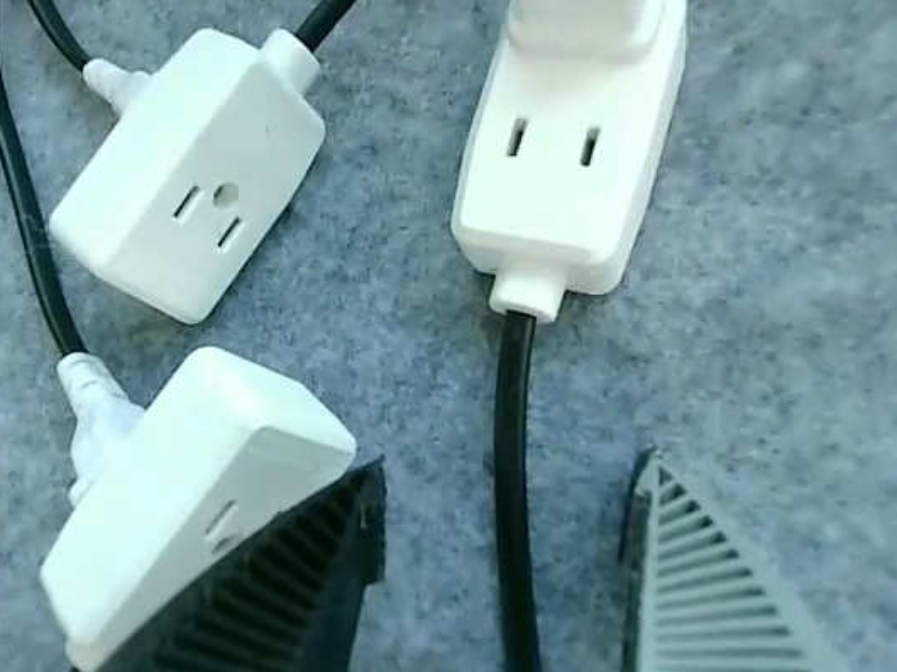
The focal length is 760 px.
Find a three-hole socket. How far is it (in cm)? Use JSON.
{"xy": [193, 178], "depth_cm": 15.3}
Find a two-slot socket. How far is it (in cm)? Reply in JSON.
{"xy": [572, 144], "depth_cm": 13.6}
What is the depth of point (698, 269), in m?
0.149
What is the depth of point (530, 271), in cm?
14.2
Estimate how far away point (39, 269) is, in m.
0.204
